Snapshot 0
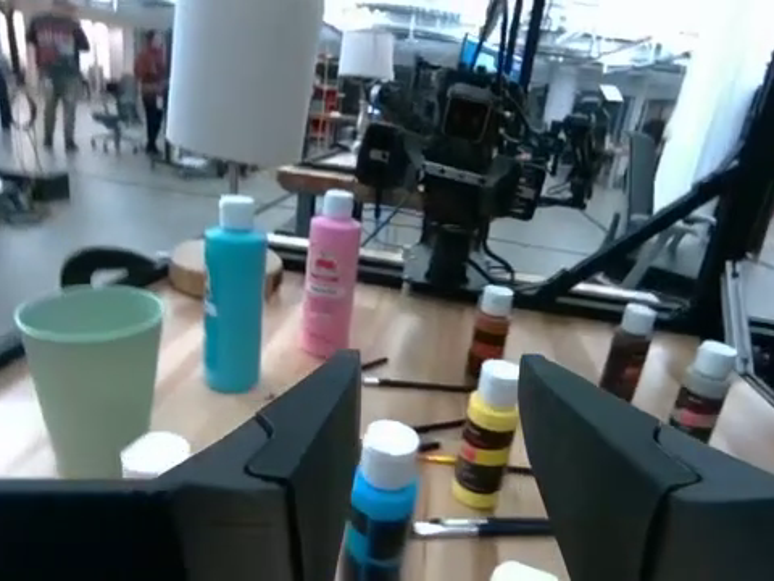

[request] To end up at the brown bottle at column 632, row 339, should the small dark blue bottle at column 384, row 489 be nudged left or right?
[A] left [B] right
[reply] [B] right
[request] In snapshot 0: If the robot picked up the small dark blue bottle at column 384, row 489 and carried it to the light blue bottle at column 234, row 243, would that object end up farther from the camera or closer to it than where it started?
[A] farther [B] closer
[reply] [A] farther
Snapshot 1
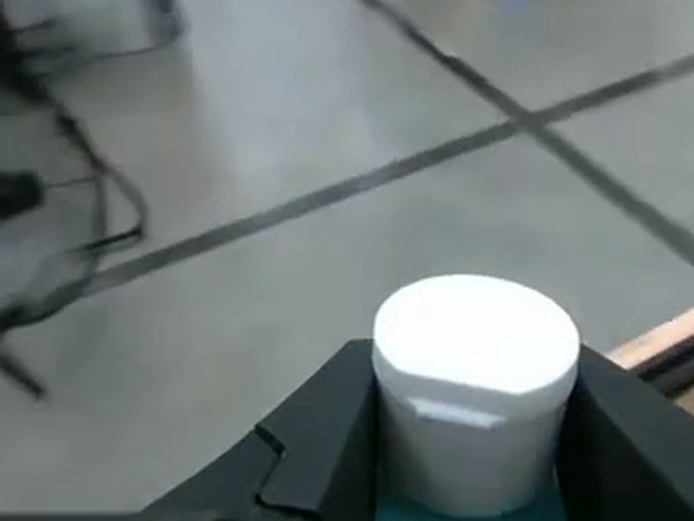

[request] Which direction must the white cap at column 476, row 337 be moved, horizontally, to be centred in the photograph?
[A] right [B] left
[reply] [B] left
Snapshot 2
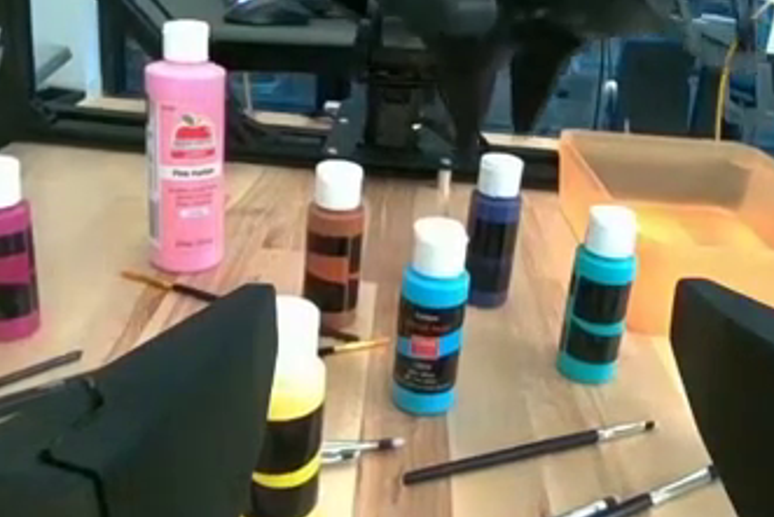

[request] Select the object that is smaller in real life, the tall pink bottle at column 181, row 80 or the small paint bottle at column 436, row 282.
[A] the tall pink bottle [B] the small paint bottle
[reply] [B] the small paint bottle
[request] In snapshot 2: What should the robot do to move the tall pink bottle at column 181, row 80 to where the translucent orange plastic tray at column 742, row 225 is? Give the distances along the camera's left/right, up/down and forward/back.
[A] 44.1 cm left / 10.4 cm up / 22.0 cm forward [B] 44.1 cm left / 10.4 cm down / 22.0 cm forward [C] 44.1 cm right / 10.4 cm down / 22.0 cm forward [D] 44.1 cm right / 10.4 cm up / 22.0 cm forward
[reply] [C] 44.1 cm right / 10.4 cm down / 22.0 cm forward
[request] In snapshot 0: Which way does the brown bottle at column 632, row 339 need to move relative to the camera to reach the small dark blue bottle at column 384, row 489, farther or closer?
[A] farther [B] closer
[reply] [B] closer
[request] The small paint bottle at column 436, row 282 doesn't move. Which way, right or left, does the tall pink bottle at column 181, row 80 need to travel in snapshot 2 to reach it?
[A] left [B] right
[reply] [B] right
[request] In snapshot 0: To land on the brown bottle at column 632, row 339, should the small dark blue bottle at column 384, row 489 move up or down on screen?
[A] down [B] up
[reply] [B] up
